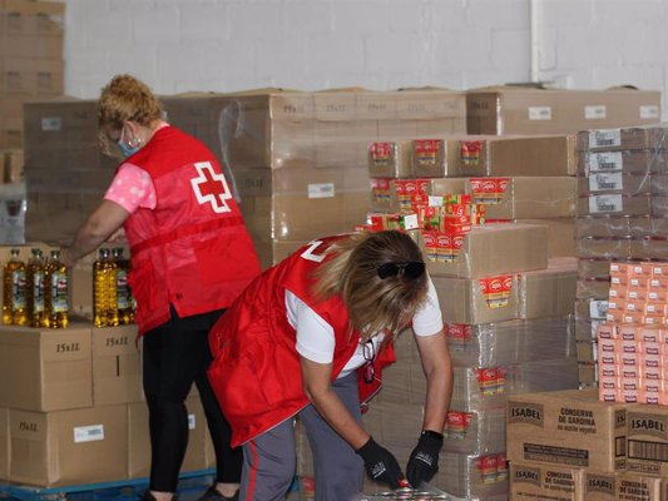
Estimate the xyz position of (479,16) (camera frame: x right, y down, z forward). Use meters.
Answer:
(0.76, -1.23, 7.61)

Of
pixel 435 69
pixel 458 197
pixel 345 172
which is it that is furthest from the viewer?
pixel 435 69

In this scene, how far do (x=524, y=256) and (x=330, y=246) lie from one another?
124 centimetres

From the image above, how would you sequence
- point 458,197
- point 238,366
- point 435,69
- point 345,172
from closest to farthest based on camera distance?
1. point 238,366
2. point 458,197
3. point 345,172
4. point 435,69

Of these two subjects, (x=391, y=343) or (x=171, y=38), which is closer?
(x=391, y=343)

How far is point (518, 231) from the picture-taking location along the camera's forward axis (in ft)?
17.0

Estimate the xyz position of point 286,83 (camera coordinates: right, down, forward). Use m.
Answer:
(-0.28, -0.99, 8.54)

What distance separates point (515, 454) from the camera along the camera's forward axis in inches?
190

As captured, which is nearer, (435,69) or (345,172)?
(345,172)

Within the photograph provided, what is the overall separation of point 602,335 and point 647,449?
43cm

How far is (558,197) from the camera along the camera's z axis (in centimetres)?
567

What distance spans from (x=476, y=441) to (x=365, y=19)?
365 cm

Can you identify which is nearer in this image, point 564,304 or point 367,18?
point 564,304

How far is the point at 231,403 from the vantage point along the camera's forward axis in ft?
14.4

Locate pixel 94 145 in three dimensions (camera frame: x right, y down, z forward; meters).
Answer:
(-1.14, -0.50, 6.88)

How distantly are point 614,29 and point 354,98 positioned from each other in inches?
59.7

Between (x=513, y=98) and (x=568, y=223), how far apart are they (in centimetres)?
99

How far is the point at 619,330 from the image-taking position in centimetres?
474

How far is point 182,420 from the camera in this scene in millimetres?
5518

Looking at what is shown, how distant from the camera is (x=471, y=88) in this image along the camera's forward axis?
7.69 meters

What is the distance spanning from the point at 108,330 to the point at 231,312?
5.05ft

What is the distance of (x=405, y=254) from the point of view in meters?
3.90

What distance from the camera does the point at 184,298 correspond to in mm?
5405
